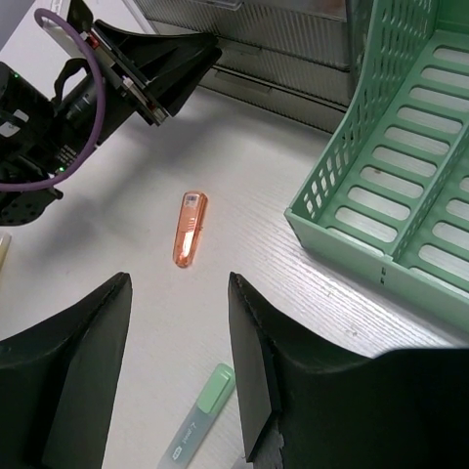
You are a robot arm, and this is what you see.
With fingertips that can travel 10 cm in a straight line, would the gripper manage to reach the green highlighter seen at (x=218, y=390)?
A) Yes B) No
B
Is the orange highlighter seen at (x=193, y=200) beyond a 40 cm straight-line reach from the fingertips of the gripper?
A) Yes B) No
B
